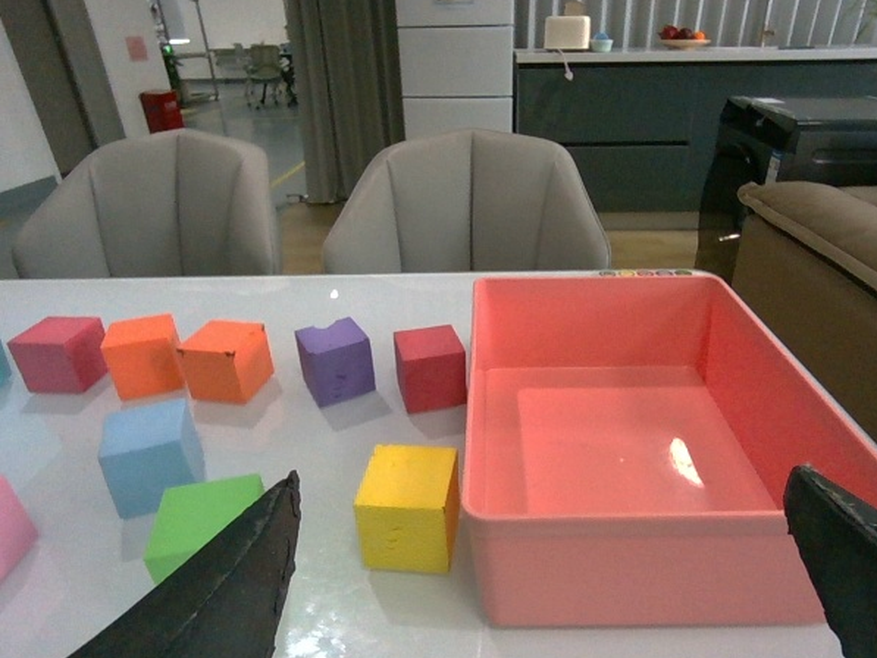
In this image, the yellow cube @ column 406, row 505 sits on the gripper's left.
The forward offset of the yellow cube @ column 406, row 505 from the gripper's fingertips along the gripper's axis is 198 mm.
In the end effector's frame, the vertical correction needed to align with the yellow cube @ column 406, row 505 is 200 mm down.
